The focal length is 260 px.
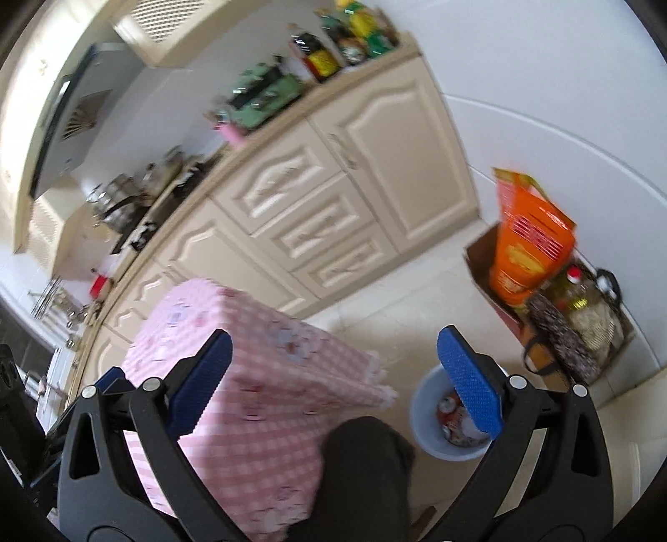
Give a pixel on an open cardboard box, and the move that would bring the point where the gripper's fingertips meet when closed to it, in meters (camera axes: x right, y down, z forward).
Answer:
(479, 259), offset (0.485, -0.030, 0.648)

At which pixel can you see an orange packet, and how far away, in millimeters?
(525,242), 549 millimeters

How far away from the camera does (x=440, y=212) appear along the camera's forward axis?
0.958m

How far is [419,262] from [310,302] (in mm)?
514

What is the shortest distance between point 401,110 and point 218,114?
0.846 m

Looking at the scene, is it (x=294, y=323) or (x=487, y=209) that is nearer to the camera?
(x=294, y=323)

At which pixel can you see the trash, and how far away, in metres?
(456, 417), 0.565 metres

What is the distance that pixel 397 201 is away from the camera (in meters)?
0.896

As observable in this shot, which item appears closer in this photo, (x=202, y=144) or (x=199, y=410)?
(x=199, y=410)

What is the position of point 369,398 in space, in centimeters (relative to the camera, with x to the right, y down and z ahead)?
(5.8, 23.7, 38.3)

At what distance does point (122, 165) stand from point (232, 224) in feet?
3.316

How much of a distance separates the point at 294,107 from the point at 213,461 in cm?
78.7

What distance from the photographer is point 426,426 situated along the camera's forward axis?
50.9 cm

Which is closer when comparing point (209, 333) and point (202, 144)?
point (209, 333)

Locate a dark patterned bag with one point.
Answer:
(558,338)

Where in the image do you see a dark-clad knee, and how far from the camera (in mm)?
(366, 459), 293 mm

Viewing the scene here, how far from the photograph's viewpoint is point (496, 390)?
0.063m

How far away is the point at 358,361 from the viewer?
0.490 meters

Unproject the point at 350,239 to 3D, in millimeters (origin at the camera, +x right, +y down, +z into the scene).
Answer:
(58, -68, 969)

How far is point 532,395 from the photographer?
5.5cm

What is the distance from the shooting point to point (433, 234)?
1.021m

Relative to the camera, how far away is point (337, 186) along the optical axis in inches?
32.50
